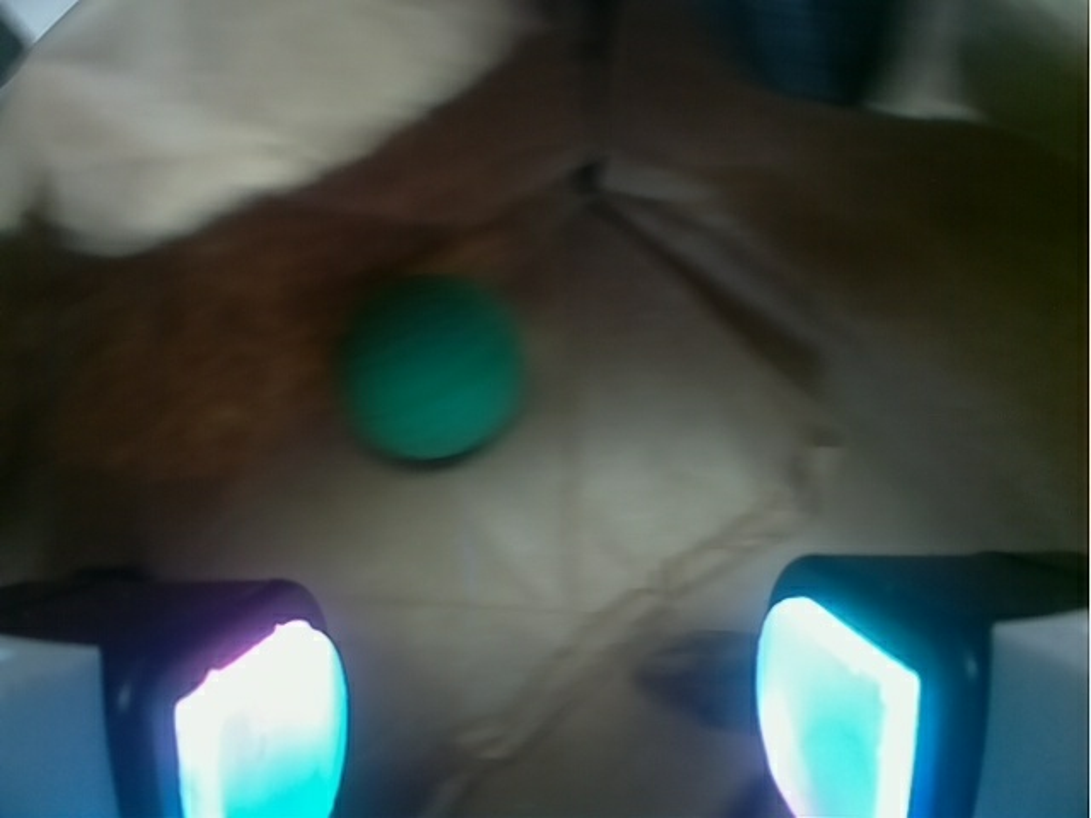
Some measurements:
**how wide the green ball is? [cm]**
roughly 4.5 cm

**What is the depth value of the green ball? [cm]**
roughly 13.2 cm

